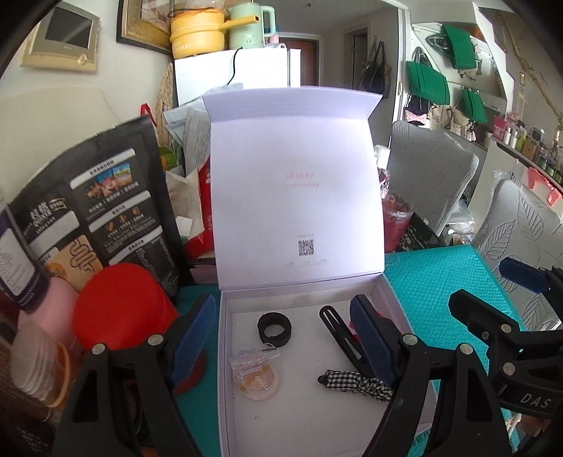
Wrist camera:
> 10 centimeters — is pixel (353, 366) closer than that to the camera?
No.
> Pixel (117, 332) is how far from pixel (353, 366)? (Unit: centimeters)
25.5 centimeters.
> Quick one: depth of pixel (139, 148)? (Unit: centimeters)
19.1 centimeters.
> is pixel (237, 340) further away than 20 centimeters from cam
Yes.
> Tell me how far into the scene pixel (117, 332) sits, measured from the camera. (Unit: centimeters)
11.7 centimeters.
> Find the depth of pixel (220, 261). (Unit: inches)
10.0 inches.
